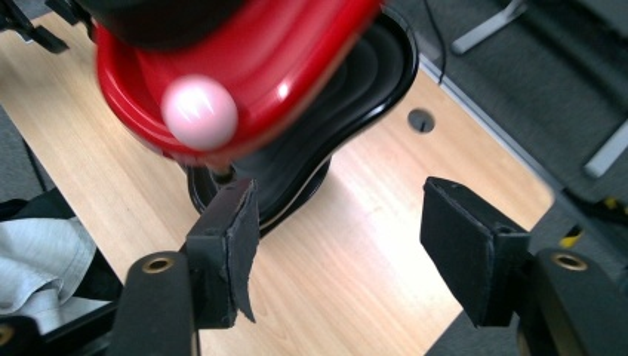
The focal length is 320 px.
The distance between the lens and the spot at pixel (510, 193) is 51.2 cm.
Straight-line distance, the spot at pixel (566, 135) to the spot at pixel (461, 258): 164.3 cm.
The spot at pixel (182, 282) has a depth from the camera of 6.0 cm.
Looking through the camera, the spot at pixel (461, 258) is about 8.0 cm away.
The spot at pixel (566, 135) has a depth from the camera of 134.5 cm.
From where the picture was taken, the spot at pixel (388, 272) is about 45.3 cm away.
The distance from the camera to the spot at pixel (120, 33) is 16.3 cm.
